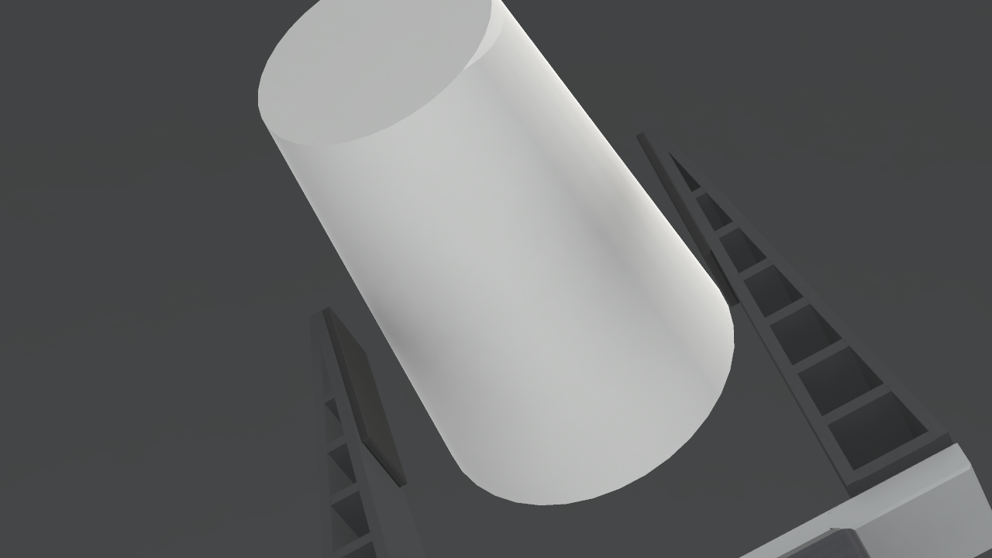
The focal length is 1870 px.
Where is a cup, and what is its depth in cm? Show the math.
Pixel: (498, 244)
Endpoints: (366, 303), (621, 159)
Size in pixels = √((621 - 366)² + (303 - 159)²) = 293 px
Physical size ≈ 6.4 cm
Distance from the camera = focal length · physical size / size in pixels = 1870 · 6.4 / 293 = 40.8 cm
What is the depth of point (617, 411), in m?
0.41
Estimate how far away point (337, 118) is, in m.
0.37
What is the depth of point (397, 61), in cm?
37.2
